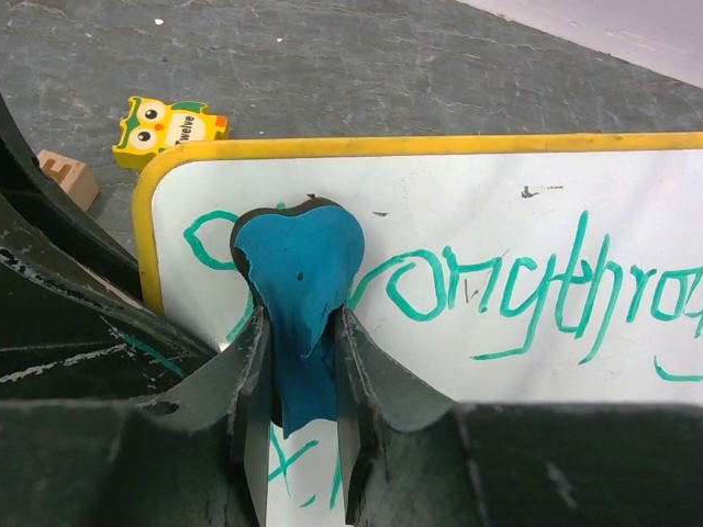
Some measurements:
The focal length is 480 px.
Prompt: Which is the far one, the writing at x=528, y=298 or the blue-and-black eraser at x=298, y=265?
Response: The writing

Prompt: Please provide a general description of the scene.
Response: A whiteboard with a yellow border and green handwriting lies on a dark grey surface, with a blue and black object between the gripper's fingers above it. A yellow owl figure rests beyond the board's edge, and a light brown block is partly visible at the left.

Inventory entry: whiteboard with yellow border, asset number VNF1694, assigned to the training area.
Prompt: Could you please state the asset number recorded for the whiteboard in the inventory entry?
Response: The recorded asset number is VNF1694.

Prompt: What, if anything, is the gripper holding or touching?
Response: A blue and black eraser.

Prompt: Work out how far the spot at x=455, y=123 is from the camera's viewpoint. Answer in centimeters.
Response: 38.0 cm

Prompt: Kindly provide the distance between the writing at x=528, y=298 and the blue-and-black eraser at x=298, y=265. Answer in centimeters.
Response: 9.2 cm

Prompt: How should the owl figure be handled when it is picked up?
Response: It should be grasped gently by its sides so that its printed face is not scratched.

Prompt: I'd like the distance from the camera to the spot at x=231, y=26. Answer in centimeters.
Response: 38.0 cm

